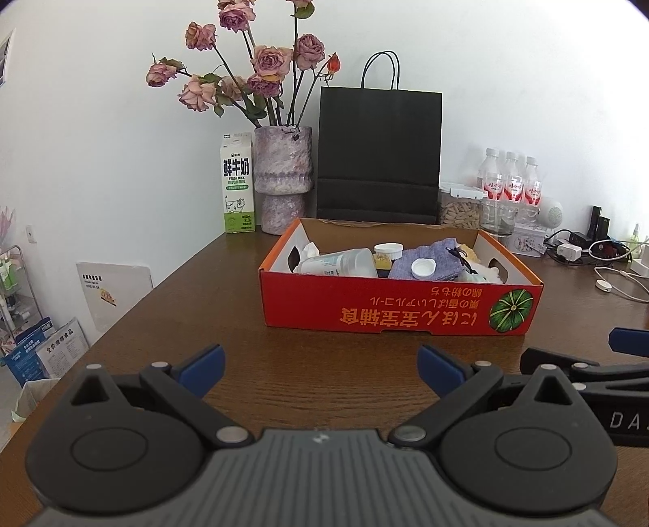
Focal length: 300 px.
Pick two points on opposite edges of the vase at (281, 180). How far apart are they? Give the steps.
Real size: about 12.7 cm
Edges: (254, 181), (312, 179)
Size in pixels = sqrt((312 - 254)^2 + (181 - 179)^2) = 58 px
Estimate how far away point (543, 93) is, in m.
0.537
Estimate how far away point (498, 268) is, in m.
0.401
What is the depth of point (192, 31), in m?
0.411
